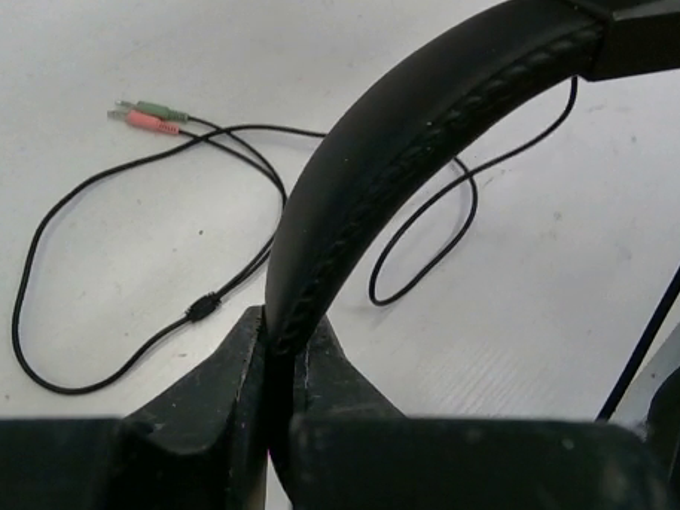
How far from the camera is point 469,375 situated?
14.25 inches

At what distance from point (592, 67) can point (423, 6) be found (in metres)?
0.405

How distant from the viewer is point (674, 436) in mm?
174

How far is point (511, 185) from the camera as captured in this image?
0.418 metres

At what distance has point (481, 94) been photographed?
0.091 meters

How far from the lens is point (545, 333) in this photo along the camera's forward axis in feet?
1.254

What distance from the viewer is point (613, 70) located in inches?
3.76

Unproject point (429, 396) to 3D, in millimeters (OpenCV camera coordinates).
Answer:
(53, 85, 352)

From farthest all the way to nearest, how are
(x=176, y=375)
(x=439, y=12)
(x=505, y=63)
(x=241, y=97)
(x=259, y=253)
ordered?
(x=439, y=12) → (x=241, y=97) → (x=259, y=253) → (x=176, y=375) → (x=505, y=63)

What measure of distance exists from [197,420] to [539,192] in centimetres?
38.4

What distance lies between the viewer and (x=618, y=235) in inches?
16.58

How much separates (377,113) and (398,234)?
0.283 metres

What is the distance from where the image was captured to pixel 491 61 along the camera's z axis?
0.300ft

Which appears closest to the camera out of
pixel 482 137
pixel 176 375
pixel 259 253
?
pixel 176 375

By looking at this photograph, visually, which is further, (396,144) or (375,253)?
(375,253)

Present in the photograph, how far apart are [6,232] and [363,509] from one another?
0.363 metres

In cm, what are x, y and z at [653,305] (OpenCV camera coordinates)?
(21.4, 3.5, 40.6)

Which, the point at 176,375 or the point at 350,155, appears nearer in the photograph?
the point at 350,155

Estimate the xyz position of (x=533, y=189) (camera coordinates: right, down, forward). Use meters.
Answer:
(0.137, -0.046, 0.420)

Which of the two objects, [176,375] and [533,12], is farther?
[176,375]

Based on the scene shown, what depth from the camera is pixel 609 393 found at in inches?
14.84

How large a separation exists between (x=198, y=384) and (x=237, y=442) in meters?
0.021

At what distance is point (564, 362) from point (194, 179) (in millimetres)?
264
